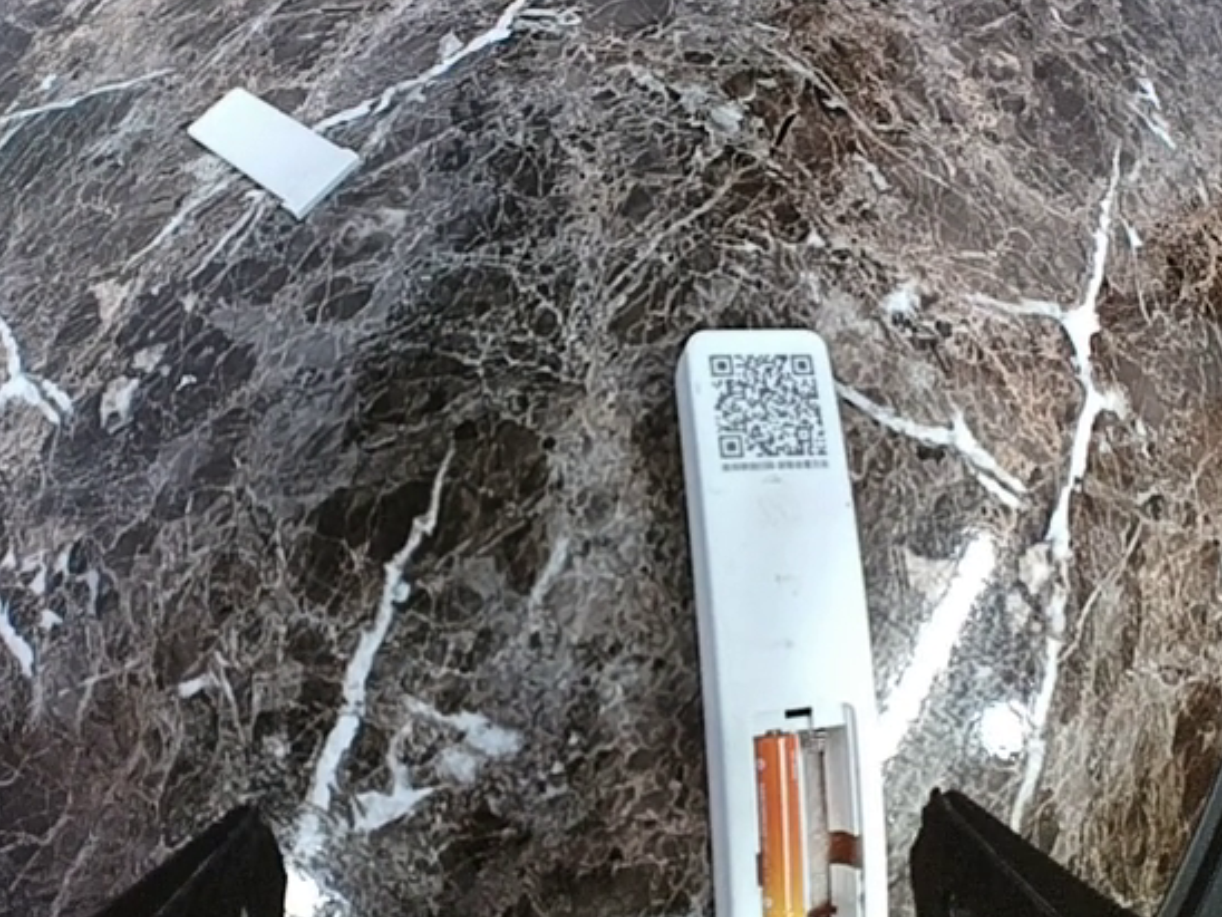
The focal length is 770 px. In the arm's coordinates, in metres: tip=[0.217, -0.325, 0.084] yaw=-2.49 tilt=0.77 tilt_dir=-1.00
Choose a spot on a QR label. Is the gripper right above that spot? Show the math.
QR label: pixel (768, 393)
Where the gripper would land: (578, 798)
Offset right in the picture ≈ 0.044 m
Offset up in the picture ≈ 0.089 m
Picture right, in the arm's axes = (cos(yaw), sin(yaw)) = (cos(-2.49), sin(-2.49)) = (-0.795, -0.606)
Picture up, in the arm's axes = (-sin(yaw), cos(yaw)) = (0.606, -0.795)
Move = offset right * picture right + offset up * picture up = 0.044 * (-0.795, -0.606) + 0.089 * (0.606, -0.795) = (0.019, -0.097) m
New position = tip + move = (0.217, -0.325) + (0.019, -0.097) = (0.236, -0.422) m
Distance to move = sqrt(0.019^2 + (-0.097)^2) = 0.099 m
Lined up (within 0.02 m)? 0.099 >= 0.02, so no
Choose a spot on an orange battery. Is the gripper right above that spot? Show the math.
Orange battery: pixel (777, 750)
Where the gripper would land: (578, 798)
Offset right in the picture ≈ 0.041 m
Offset up in the picture ≈ 0.010 m
Picture right, in the arm's axes = (cos(yaw), sin(yaw)) = (cos(-2.49), sin(-2.49)) = (-0.795, -0.606)
Picture up, in the arm's axes = (-sin(yaw), cos(yaw)) = (0.606, -0.795)
Move = offset right * picture right + offset up * picture up = 0.041 * (-0.795, -0.606) + 0.010 * (0.606, -0.795) = (-0.027, -0.033) m
New position = tip + move = (0.217, -0.325) + (-0.027, -0.033) = (0.190, -0.358) m
Distance to move = sqrt((-0.027)^2 + (-0.033)^2) = 0.043 m
Lined up (within 0.02 m)? 0.043 >= 0.02, so no
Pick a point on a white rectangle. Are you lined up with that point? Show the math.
White rectangle: pixel (268, 143)
Where the gripper would land: (578, 798)
Offset right in the picture ≈ -0.094 m
Offset up in the picture ≈ 0.182 m
Picture right, in the arm's axes = (cos(yaw), sin(yaw)) = (cos(-2.49), sin(-2.49)) = (-0.795, -0.606)
Picture up, in the arm's axes = (-sin(yaw), cos(yaw)) = (0.606, -0.795)
Move = offset right * picture right + offset up * picture up = -0.094 * (-0.795, -0.606) + 0.182 * (0.606, -0.795) = (0.185, -0.088) m
New position = tip + move = (0.217, -0.325) + (0.185, -0.088) = (0.402, -0.413) m
Distance to move = sqrt(0.185^2 + (-0.088)^2) = 0.205 m
Lined up (within 0.02 m)? 0.205 >= 0.02, so no
